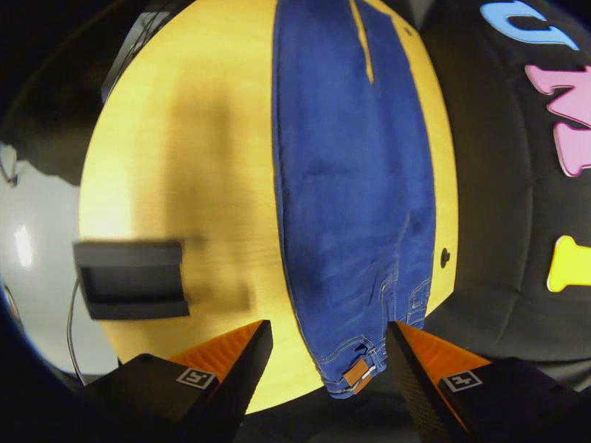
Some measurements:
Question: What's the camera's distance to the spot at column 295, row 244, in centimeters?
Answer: It's 19.8 centimeters away.

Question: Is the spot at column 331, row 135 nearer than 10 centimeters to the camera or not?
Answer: No.

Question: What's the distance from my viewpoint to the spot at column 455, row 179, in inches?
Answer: 21.8 inches from the camera.

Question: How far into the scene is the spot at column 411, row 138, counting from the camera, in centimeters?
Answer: The camera is 36.3 centimeters from the spot at column 411, row 138.

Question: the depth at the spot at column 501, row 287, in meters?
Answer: The camera is 0.421 meters from the spot at column 501, row 287.

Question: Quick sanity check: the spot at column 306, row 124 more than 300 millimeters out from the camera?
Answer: No.

